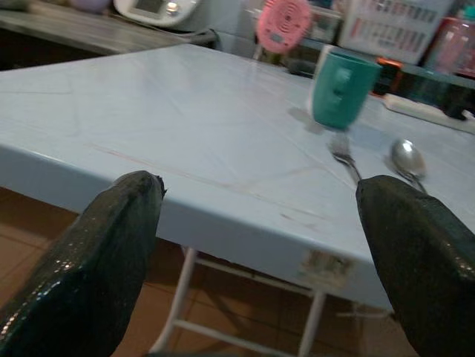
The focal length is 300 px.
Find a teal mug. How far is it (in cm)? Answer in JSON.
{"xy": [346, 77], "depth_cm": 36.4}
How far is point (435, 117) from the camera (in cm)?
63.7
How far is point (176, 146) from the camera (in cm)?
27.6
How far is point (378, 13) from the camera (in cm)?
76.1
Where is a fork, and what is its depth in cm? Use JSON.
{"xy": [338, 146], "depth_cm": 36.0}
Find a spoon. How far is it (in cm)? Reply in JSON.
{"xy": [406, 158], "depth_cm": 33.4}
